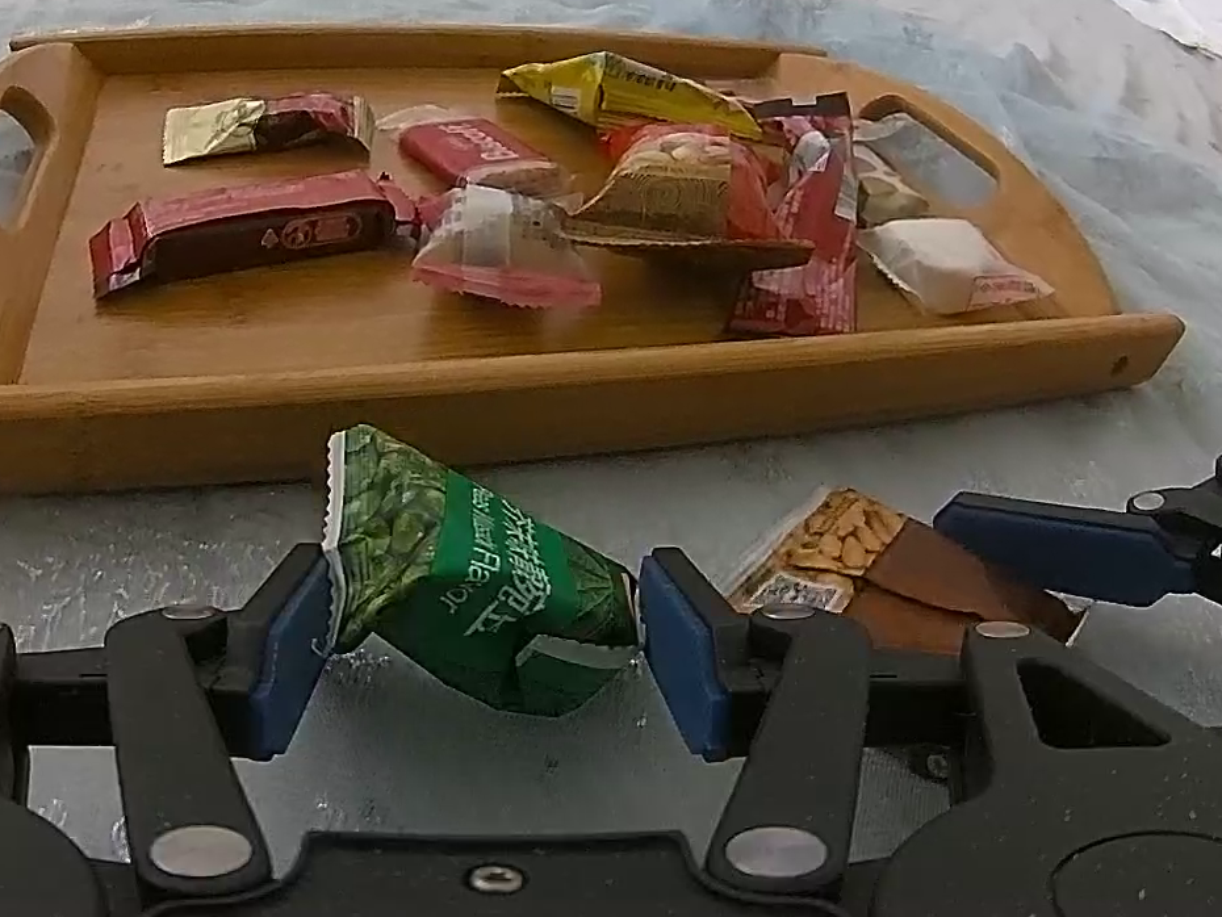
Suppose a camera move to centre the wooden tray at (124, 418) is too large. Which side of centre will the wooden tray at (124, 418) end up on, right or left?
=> right
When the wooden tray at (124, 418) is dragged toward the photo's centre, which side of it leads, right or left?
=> right
